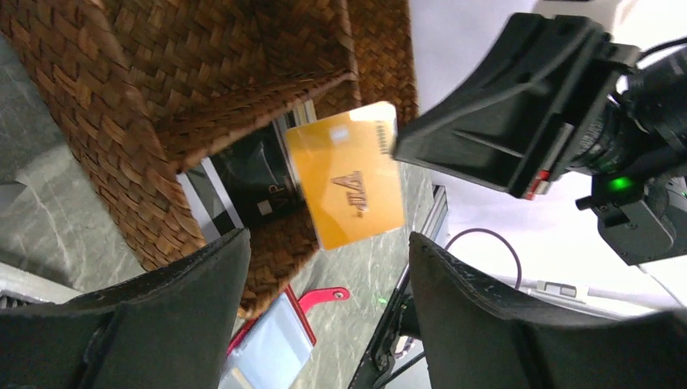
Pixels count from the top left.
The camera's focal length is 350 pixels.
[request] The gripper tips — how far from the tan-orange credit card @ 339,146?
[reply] 5.3cm
